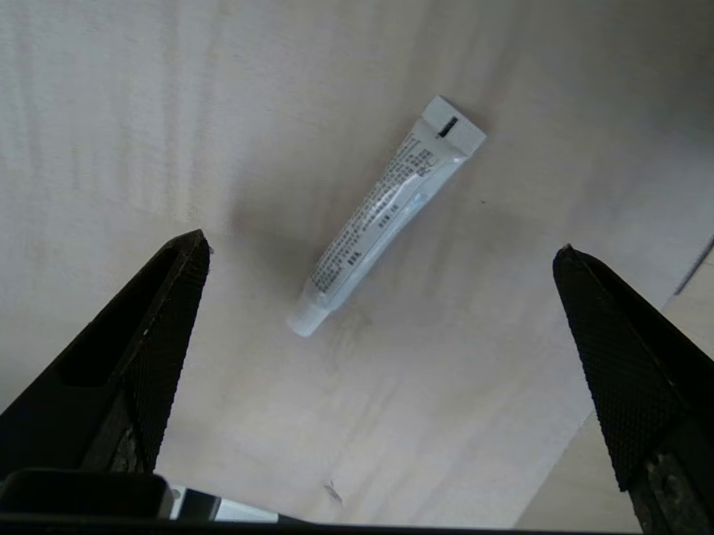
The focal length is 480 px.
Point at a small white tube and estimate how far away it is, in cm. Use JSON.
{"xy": [444, 140], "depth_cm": 12.1}
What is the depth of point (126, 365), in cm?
7.9
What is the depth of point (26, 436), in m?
0.066
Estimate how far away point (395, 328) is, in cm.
15.2
